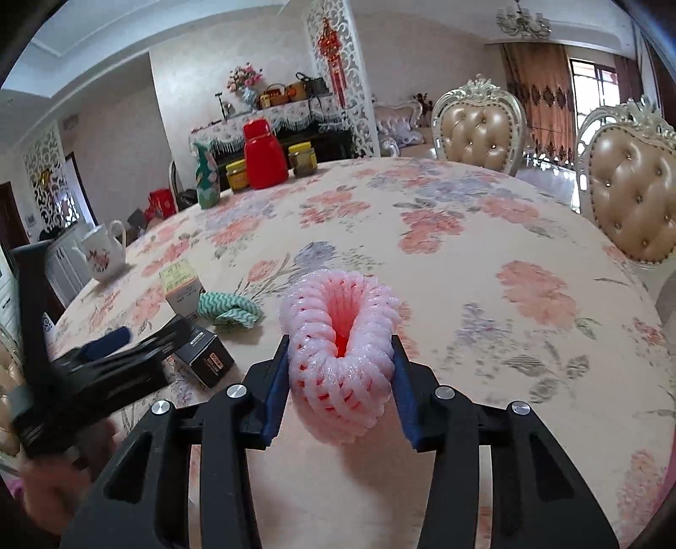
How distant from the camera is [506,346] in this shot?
0.606 ft

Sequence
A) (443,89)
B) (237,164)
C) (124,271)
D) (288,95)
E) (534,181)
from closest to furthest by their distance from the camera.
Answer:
(124,271), (237,164), (288,95), (534,181), (443,89)

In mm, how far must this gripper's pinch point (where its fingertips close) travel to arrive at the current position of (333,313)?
23

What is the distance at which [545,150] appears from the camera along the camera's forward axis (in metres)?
3.313

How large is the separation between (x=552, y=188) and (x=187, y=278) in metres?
3.703

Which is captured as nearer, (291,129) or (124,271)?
(124,271)

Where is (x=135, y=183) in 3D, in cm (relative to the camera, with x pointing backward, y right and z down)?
(-269.8, -295.8, -138.3)

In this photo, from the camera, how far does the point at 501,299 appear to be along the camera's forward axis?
22.9cm

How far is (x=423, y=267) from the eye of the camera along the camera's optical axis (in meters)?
0.300

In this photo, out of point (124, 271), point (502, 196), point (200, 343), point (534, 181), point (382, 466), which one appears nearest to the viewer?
point (382, 466)

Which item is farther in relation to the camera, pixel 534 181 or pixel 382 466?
pixel 534 181

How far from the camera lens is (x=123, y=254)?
523 mm

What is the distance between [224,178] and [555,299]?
8.044 ft

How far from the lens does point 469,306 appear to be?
0.232 meters

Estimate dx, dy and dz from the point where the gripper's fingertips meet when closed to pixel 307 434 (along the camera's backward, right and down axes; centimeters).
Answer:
(-3.3, -2.5, 7.5)

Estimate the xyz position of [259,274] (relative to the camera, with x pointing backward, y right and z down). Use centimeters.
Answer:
(-36.0, -11.6, -0.7)

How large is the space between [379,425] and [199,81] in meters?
3.129

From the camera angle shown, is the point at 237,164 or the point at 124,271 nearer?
the point at 124,271

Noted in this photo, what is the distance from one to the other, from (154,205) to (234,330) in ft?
10.006

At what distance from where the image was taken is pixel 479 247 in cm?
31.1

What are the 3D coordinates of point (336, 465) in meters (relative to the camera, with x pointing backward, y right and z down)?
(-0.139, -0.003, 0.122)

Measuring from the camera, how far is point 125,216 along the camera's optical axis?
2.824m

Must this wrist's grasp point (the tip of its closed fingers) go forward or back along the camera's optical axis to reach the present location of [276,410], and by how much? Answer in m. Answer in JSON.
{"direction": "back", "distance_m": 0.051}

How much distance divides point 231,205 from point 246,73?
2274 millimetres

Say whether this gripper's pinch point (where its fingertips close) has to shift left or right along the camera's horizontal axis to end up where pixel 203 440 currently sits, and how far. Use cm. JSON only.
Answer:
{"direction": "left", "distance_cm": 3.6}

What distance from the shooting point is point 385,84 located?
2760 mm

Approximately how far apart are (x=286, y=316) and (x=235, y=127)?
2.599 meters
